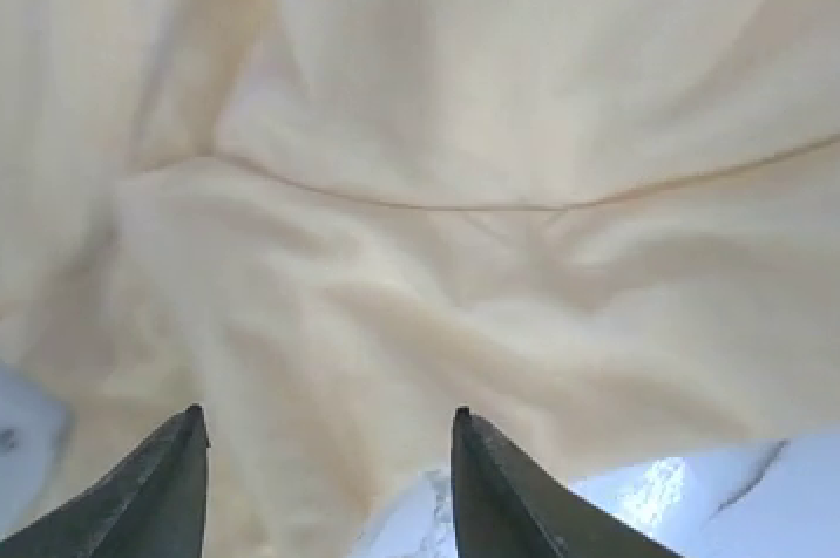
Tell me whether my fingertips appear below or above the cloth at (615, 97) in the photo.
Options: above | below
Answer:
below
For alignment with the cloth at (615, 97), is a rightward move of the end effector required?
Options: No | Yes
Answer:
Yes
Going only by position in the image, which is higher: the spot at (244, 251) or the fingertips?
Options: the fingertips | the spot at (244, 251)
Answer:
the spot at (244, 251)
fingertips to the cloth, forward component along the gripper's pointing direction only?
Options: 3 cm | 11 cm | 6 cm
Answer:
11 cm
